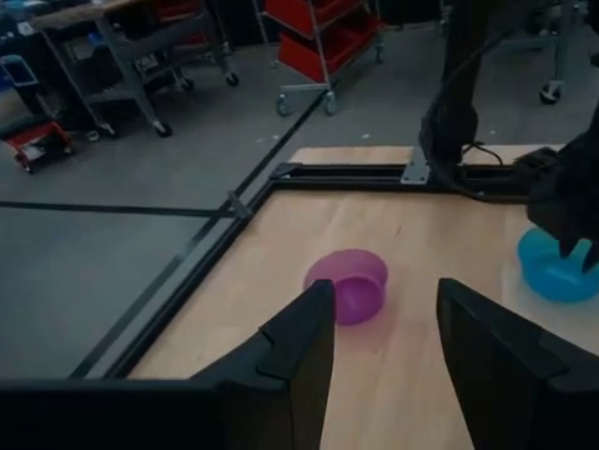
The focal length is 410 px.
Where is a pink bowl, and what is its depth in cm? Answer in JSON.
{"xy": [355, 268], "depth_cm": 59.1}
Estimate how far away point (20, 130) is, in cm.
326.2
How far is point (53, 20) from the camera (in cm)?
305.3
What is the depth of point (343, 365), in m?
0.50
